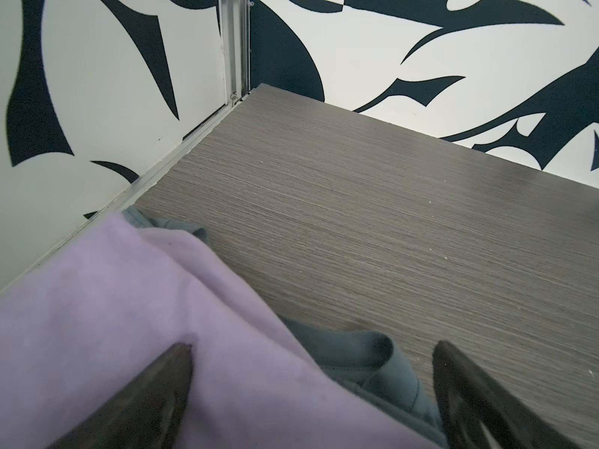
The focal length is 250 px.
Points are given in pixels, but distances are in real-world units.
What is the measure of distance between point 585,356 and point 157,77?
0.484 meters

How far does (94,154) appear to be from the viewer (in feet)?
0.842

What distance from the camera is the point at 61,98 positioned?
0.214 m

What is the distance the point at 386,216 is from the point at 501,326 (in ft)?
0.414

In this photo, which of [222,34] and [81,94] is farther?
[222,34]

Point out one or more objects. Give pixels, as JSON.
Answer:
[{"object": "lavender shirt", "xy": [96, 311]}, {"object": "grey-blue shirt", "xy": [362, 356]}]

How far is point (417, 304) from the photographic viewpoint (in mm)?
200

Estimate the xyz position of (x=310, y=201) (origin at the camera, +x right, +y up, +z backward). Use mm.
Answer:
(13, 23, -259)

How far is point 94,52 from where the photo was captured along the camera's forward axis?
226 mm

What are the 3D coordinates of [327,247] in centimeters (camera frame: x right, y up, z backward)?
(2.6, -1.9, -22.4)

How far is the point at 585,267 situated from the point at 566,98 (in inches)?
9.53

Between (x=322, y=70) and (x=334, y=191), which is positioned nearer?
(x=334, y=191)

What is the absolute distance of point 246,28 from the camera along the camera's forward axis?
0.389 m

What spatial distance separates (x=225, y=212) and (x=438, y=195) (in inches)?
9.62

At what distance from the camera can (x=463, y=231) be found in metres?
0.263

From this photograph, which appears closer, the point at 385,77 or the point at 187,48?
the point at 187,48

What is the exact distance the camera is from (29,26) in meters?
0.181

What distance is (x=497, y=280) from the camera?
0.227 meters
